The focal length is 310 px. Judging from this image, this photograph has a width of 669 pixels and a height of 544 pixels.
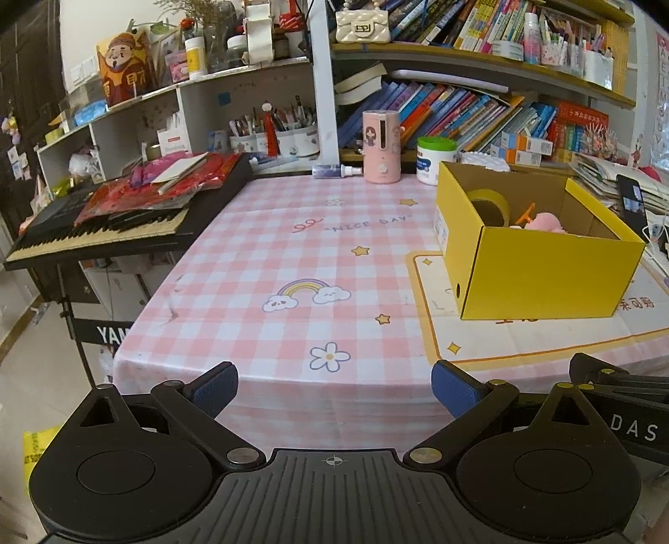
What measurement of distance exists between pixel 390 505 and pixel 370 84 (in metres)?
0.813

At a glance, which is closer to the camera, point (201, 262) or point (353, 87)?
point (201, 262)

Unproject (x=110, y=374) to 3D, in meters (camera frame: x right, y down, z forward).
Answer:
(-0.989, 0.373, 1.069)

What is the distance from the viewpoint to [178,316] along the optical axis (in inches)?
14.58

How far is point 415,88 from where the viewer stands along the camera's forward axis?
673mm

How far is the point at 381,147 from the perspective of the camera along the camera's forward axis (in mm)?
623

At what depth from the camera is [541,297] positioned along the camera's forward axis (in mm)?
300

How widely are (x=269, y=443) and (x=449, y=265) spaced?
0.331 m

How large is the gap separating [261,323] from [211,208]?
1.183ft

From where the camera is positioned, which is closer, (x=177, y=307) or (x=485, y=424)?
(x=485, y=424)

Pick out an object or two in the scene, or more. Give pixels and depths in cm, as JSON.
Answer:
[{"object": "keyboard", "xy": [109, 222], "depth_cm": 55.1}, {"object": "pink plush chick", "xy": [546, 222], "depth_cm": 37.4}, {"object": "yellow cardboard box", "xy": [540, 276], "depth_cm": 28.3}]

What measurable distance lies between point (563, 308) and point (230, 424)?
1.429 feet

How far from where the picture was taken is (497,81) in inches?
26.04

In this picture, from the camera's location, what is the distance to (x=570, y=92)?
2.242 feet

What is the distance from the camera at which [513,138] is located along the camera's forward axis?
668mm

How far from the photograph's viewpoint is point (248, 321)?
0.356 m

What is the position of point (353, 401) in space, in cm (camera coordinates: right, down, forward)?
(1.7, 11.0, 29.4)

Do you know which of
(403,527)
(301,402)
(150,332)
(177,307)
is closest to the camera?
(403,527)
